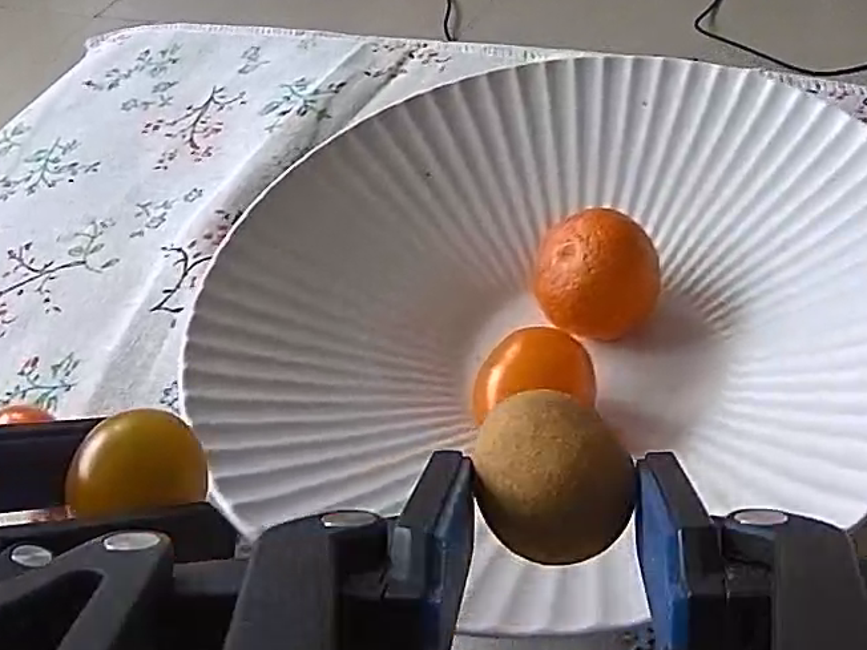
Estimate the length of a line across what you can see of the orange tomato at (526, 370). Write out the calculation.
Physical span ≈ 3.0 cm
Edge pixels: (473, 379), (592, 361)
Apparent span = sqrt((592 - 473)^2 + (379 - 361)^2) = 120 px
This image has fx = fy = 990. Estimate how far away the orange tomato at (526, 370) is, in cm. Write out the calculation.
Depth = focal length * physical span / apparent span = 990 * 3.0 / 120 = 24.8 cm
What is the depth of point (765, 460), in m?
0.228
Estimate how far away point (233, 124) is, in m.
0.416
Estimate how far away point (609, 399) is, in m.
0.274
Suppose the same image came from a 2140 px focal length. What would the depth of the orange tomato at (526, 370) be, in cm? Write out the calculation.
Depth = focal length * physical span / apparent span = 2140 * 3.0 / 120 = 53.5 cm
